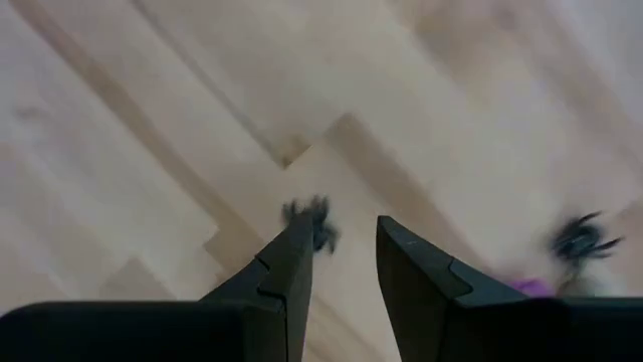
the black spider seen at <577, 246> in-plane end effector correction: 0.12 m to the right, then 0.03 m down
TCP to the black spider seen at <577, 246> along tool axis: 0.04 m
